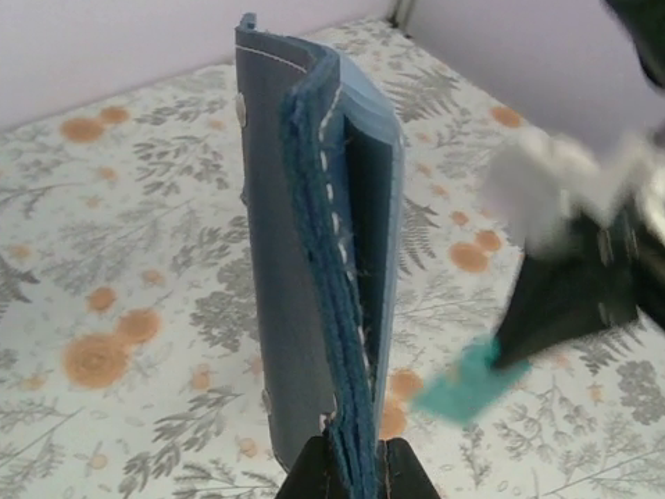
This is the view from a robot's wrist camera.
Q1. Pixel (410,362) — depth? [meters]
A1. Roughly 0.511 meters.

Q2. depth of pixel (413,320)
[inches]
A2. That's 21.4 inches.

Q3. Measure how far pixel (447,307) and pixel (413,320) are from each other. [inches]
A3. That's roughly 1.6 inches.

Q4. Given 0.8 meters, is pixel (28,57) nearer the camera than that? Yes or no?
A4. yes

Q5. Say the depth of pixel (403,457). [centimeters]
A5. 8.1 centimeters, roughly.

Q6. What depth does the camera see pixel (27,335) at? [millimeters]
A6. Maybe 448 millimeters.

